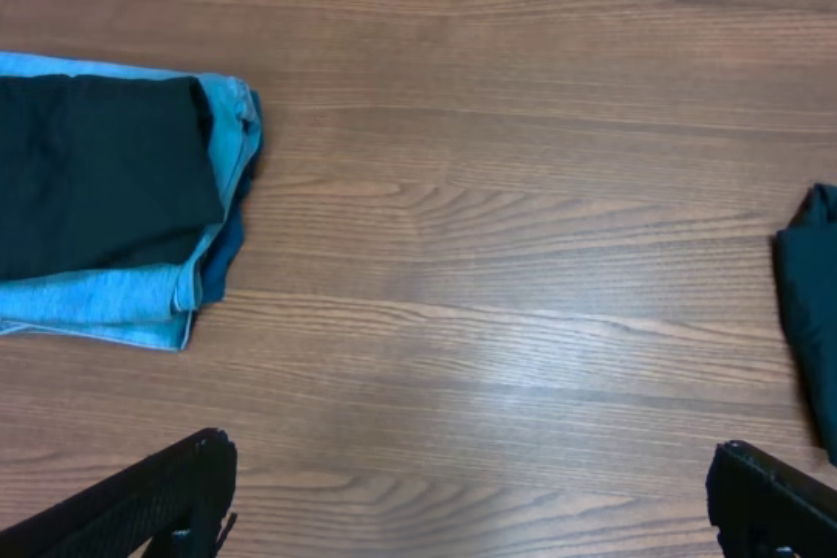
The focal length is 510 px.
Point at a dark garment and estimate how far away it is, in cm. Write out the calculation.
Position in the image: (99, 199)
Opposite edges: (100, 78), (100, 267)
Apparent span = 267 − 78 = 189 px
Real span ≈ 15.2 cm
Depth = focal length × real span / apparent span = 510 × 15.2 / 189 = 41.0 cm
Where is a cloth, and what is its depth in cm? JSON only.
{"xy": [127, 307], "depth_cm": 42.1}
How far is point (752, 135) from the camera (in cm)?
53.6
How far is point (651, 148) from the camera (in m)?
0.53
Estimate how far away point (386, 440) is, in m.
0.46
